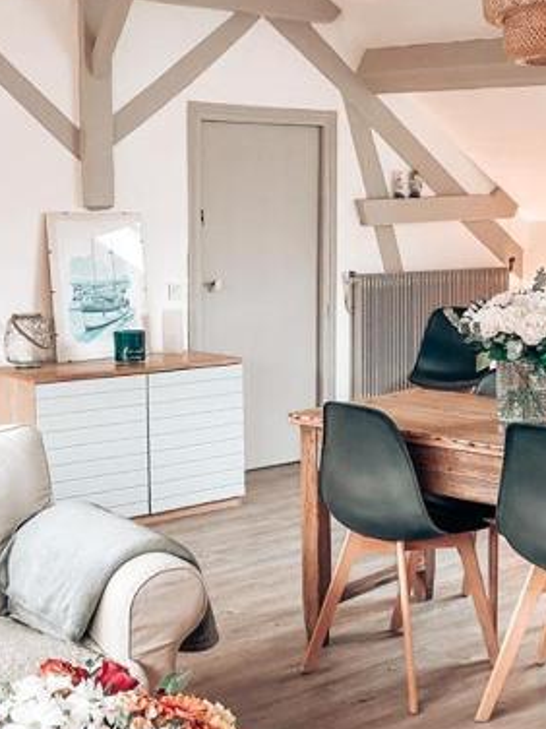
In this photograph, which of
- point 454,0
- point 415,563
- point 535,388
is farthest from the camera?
point 454,0

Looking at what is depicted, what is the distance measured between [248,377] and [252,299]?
0.44 metres

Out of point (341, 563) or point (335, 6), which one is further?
point (335, 6)

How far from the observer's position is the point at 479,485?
11.7 ft

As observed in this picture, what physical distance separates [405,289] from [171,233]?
5.80 feet

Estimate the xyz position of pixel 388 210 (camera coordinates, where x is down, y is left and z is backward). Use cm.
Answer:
(-94, -71, -702)

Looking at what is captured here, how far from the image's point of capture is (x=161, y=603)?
2720mm

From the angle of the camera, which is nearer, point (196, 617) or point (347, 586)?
point (196, 617)

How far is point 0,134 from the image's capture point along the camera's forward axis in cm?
542

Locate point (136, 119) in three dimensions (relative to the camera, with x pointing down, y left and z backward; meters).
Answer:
(-1.26, 0.70, -5.88)

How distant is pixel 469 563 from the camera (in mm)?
3684

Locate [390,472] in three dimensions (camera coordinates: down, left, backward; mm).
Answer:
(331, -362, -3544)

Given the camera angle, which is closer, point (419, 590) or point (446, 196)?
point (419, 590)

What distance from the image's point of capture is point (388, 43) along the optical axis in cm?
665

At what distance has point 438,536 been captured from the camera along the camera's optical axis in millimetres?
3582

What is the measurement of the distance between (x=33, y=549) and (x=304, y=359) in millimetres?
3934

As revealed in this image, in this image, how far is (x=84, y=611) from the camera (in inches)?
109

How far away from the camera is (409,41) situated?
653cm

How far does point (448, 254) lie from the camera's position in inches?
295

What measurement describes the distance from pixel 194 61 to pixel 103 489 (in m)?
2.34

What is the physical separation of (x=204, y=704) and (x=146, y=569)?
116 cm

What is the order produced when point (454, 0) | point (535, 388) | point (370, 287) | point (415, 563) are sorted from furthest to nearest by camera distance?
point (370, 287), point (454, 0), point (415, 563), point (535, 388)

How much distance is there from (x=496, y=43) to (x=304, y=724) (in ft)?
13.3
